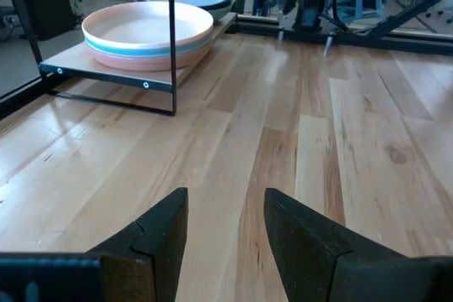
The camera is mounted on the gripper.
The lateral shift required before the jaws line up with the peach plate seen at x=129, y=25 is 5.3 inches left.
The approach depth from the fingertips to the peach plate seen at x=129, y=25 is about 15.2 inches.
